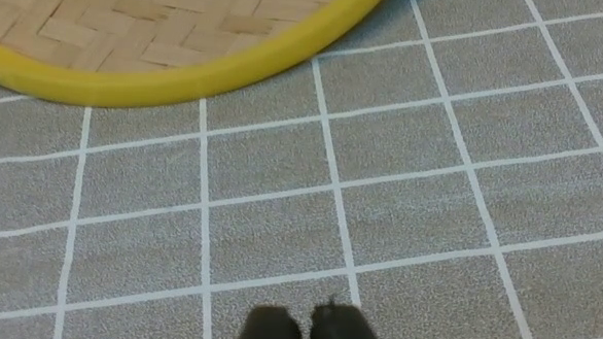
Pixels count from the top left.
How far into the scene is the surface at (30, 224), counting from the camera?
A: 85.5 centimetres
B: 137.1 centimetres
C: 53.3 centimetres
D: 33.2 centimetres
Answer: D: 33.2 centimetres
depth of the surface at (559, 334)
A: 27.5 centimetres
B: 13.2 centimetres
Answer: A: 27.5 centimetres
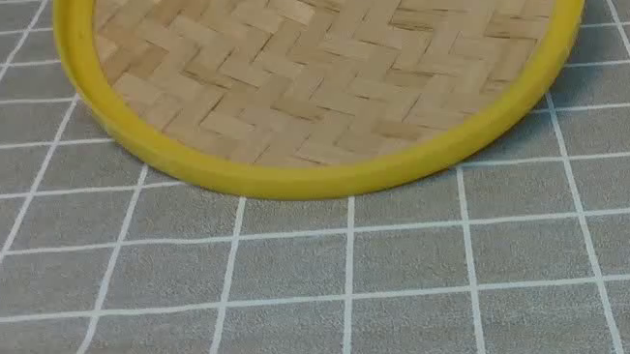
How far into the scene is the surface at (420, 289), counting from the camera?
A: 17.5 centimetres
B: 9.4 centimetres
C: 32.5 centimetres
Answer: C: 32.5 centimetres
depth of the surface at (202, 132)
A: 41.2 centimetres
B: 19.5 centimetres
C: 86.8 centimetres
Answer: A: 41.2 centimetres
